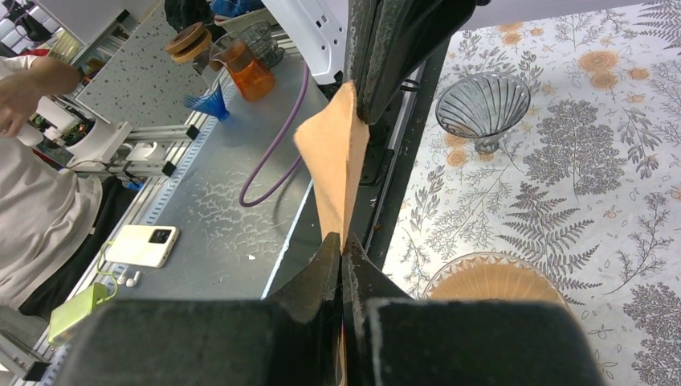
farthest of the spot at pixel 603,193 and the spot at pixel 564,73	the spot at pixel 564,73
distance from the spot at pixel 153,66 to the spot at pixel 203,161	63.8 inches
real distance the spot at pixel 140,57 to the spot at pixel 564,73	83.5 inches
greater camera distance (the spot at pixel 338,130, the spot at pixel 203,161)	the spot at pixel 203,161
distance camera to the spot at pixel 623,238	14.2 inches
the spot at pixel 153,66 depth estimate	78.4 inches
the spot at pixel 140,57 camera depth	75.8 inches
